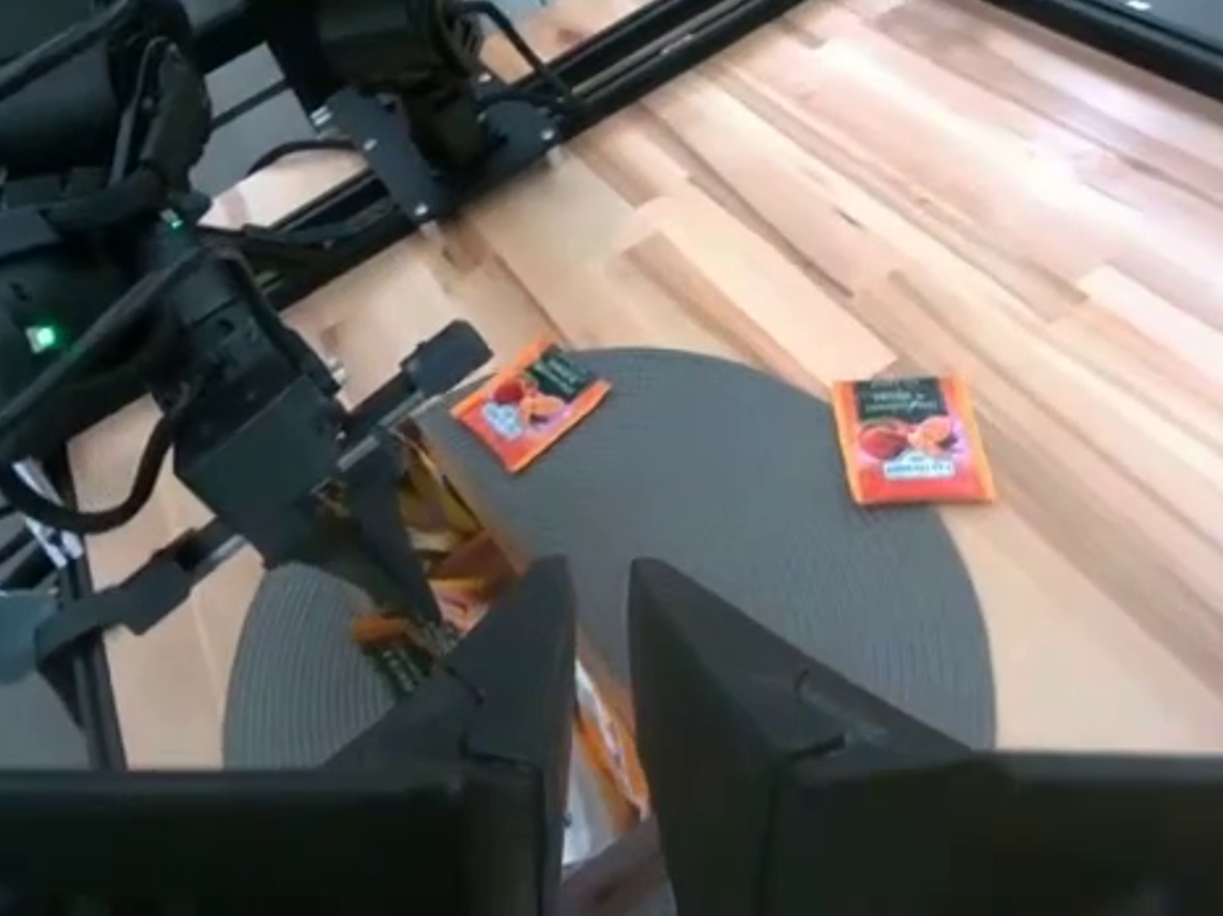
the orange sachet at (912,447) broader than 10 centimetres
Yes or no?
no
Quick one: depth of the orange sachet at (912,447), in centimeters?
41.7
